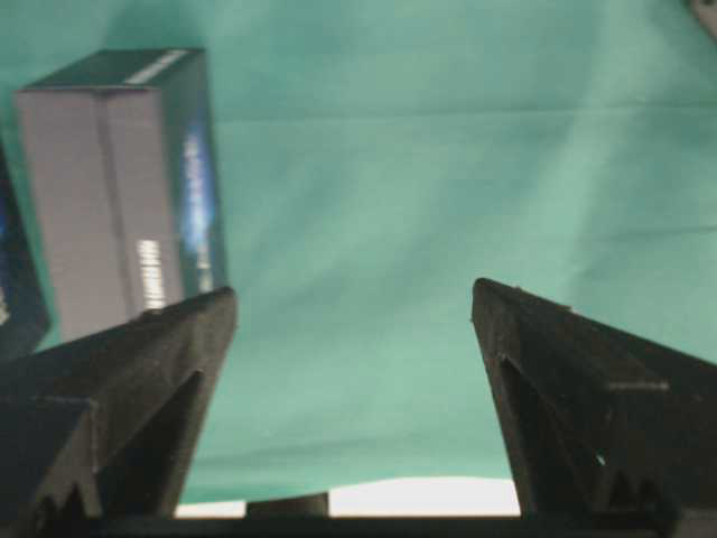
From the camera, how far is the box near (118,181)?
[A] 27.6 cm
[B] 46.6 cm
[A]
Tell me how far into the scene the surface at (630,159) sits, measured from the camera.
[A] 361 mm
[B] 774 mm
[A]
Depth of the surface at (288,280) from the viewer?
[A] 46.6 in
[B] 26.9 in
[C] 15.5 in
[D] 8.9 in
[C]
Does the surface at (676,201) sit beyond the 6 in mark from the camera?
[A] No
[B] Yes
[B]
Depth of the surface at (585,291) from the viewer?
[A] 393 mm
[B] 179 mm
[A]
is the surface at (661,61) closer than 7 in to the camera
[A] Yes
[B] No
[B]
